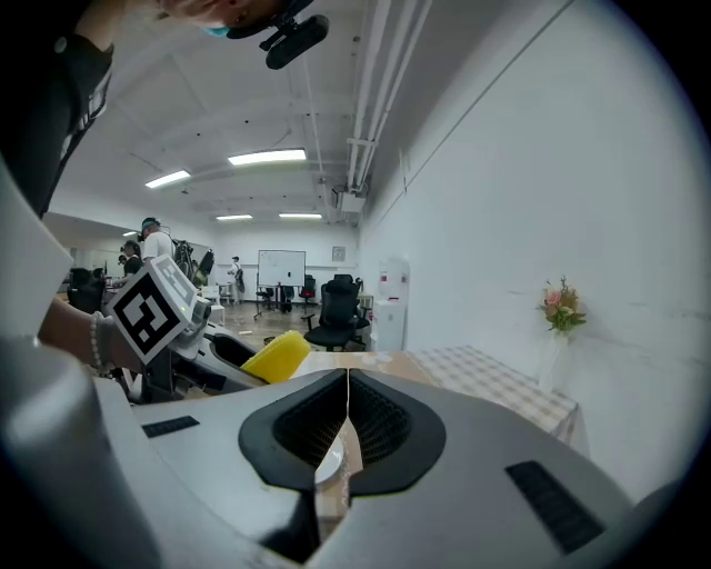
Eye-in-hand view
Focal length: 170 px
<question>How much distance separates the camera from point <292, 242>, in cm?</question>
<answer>469 centimetres</answer>
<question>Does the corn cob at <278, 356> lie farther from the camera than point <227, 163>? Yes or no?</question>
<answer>no</answer>
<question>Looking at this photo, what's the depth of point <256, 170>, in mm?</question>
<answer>2842 millimetres</answer>
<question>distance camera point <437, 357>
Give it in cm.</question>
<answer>66 centimetres</answer>
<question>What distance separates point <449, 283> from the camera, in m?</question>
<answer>1.00 metres</answer>
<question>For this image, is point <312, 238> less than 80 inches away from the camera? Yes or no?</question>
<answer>no</answer>
